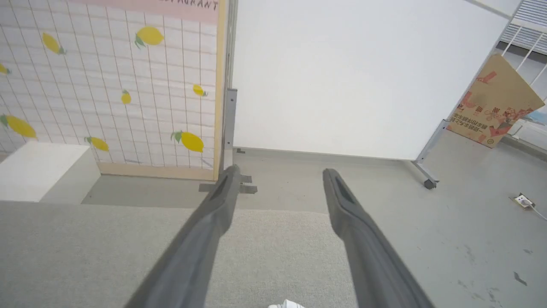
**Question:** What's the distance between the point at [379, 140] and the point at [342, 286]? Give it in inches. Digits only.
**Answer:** 38.8

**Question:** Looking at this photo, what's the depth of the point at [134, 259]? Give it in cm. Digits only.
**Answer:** 29.2

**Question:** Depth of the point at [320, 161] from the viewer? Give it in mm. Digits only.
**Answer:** 1212

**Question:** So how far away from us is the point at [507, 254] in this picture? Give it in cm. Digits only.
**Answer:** 86.8

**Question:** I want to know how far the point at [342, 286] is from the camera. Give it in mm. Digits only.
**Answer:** 318

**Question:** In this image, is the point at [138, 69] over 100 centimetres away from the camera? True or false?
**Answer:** False.

